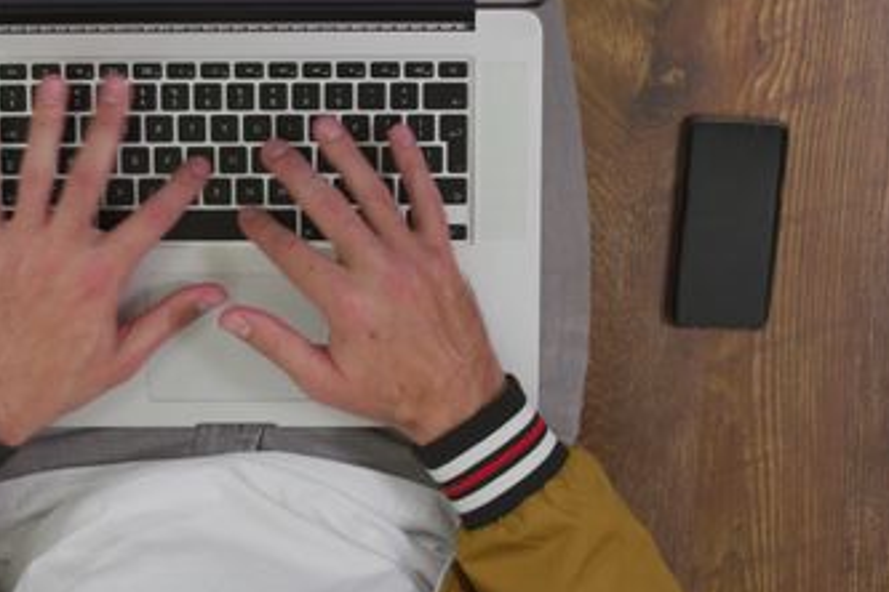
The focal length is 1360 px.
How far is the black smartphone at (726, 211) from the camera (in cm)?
121.5
